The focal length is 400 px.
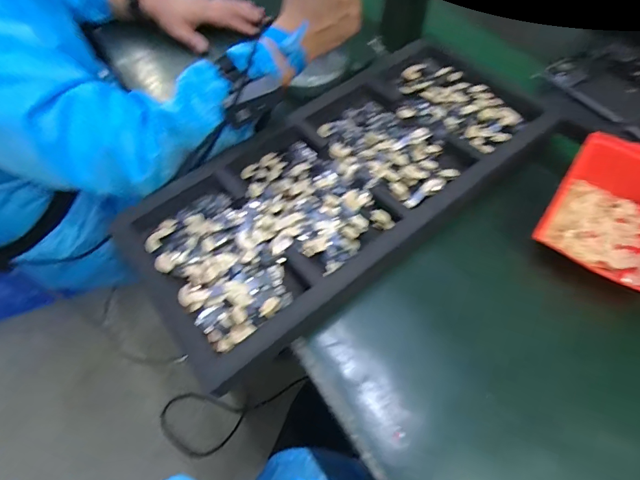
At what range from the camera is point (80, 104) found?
0.392 m

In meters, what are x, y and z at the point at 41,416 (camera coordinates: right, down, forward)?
(-0.763, 0.485, 1.110)

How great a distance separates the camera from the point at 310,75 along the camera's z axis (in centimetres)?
55.7

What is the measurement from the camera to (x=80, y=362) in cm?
115.0

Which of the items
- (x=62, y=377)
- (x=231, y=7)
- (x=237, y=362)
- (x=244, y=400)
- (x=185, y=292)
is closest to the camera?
(x=237, y=362)

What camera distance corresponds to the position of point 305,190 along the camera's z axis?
1.447ft

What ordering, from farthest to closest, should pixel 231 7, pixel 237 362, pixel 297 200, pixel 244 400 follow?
pixel 244 400, pixel 231 7, pixel 297 200, pixel 237 362

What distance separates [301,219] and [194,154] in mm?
144

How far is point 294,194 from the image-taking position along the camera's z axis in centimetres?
43.7

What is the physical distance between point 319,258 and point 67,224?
1.398 feet

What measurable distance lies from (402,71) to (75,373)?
3.850ft

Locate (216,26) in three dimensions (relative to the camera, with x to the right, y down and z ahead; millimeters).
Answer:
(-169, -349, 654)

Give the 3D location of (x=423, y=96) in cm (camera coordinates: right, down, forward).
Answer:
(13.3, -18.4, 51.0)

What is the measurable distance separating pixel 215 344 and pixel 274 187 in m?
0.178

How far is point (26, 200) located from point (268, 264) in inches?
15.11

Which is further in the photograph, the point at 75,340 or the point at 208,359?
the point at 75,340

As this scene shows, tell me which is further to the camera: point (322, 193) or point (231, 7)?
point (231, 7)

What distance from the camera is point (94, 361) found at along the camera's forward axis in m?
1.150

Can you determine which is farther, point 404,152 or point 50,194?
point 50,194

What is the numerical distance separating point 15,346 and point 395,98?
51.59 inches

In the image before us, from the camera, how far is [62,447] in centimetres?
107.4

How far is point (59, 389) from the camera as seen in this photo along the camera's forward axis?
113.6 cm

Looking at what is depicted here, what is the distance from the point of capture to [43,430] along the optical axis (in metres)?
1.095
